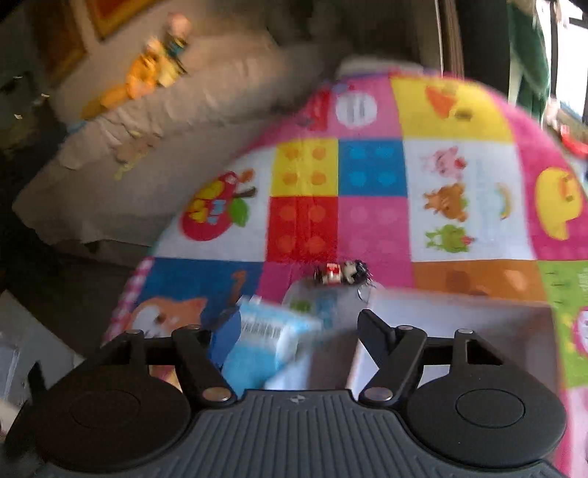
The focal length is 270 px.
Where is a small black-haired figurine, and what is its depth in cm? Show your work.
Pixel: (352, 273)
Edges: (314, 272), (369, 272)
Size in pixels = 369 - 314 = 55 px
True size ≈ 6.5 cm
Distance = focal length · true size / size in pixels = 270 · 6.5 / 55 = 31.9 cm
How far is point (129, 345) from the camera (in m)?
0.07
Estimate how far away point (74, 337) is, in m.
1.03
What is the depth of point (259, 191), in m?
0.40
